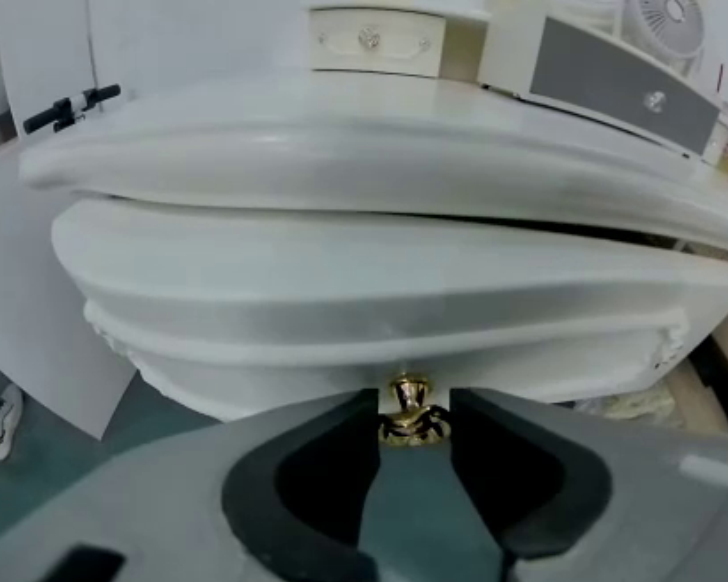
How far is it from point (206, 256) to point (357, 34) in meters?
0.32

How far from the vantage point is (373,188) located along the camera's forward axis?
0.09 metres

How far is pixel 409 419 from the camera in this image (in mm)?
93

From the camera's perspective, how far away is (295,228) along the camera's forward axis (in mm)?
101

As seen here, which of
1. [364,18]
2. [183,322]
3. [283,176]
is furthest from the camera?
[364,18]

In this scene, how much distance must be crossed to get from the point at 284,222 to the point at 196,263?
0.132 ft

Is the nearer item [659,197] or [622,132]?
[659,197]

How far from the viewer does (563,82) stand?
126 mm

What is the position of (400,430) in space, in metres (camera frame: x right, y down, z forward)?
(0.012, 0.051, 0.093)

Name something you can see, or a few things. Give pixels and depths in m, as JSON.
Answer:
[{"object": "white dressing table", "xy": [380, 158], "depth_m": 0.072}, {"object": "drawer", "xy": [380, 300], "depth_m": 0.091}, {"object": "small brass knob", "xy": [411, 407], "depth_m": 0.097}]

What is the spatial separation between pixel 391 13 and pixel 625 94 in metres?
0.26

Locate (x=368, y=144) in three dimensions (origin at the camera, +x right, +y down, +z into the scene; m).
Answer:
(0.000, -0.043, 0.072)

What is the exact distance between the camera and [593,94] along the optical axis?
12.4cm

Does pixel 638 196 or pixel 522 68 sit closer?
pixel 638 196

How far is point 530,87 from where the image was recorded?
136mm

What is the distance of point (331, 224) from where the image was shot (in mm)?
100

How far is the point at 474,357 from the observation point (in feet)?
0.32

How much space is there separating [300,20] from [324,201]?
0.47m
